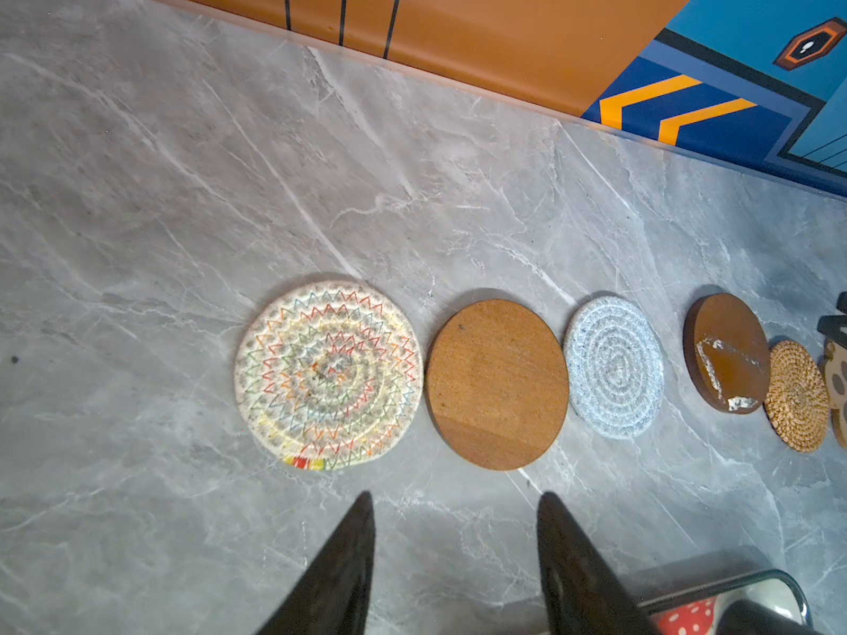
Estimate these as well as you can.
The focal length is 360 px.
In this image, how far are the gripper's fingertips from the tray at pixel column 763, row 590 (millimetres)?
364 millimetres.
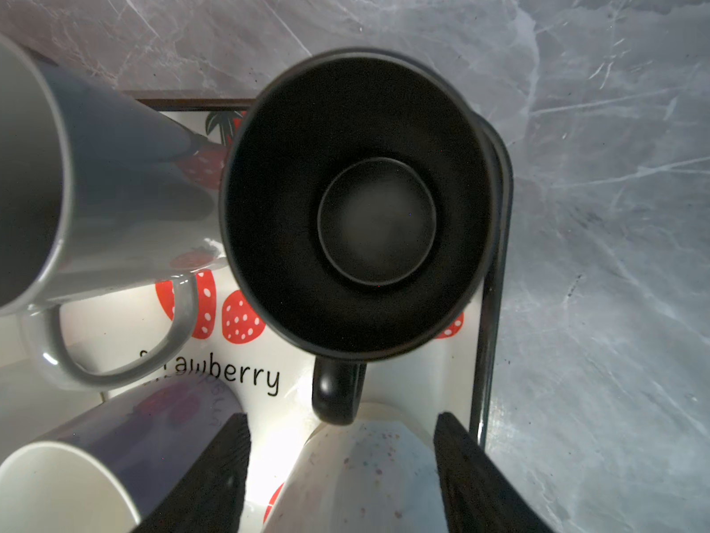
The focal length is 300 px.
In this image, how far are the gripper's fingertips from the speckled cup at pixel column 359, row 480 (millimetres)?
37 millimetres.
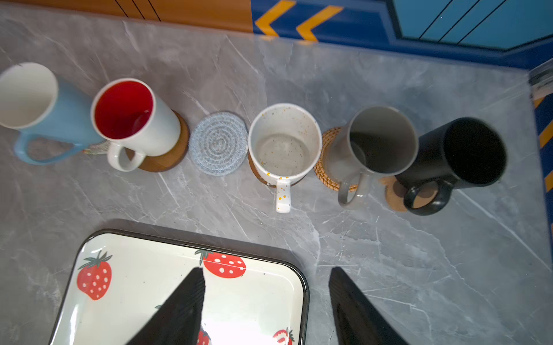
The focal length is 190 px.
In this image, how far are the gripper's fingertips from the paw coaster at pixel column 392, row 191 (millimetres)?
306 millimetres.
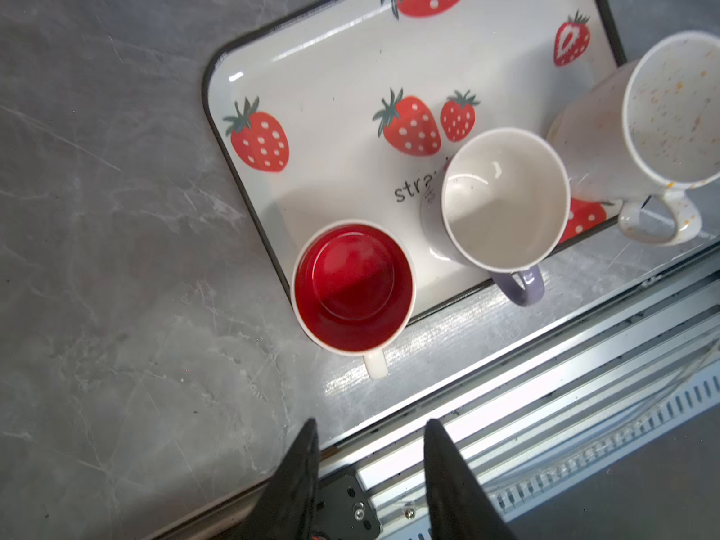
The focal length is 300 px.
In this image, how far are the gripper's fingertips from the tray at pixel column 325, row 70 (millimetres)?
277 millimetres.
